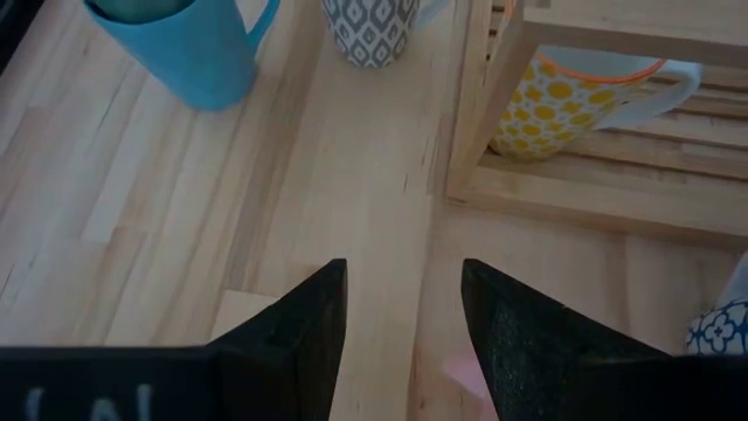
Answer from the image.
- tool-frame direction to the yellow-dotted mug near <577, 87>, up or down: Up.
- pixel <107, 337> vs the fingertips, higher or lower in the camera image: Lower.
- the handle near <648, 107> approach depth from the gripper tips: 133 millimeters.
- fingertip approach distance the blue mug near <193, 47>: 166 millimeters.
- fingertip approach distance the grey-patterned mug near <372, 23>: 209 millimeters.
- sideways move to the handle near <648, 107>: Right 149 millimeters.
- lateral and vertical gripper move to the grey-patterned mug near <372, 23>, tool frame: Left 14 millimeters, then up 92 millimeters.
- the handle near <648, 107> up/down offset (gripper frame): Up 39 millimeters.
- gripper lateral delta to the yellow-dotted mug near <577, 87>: Right 89 millimeters.
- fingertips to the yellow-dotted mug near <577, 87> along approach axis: 99 millimeters.
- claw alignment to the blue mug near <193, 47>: Left 128 millimeters, then up 74 millimeters.
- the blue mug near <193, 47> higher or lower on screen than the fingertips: Higher.
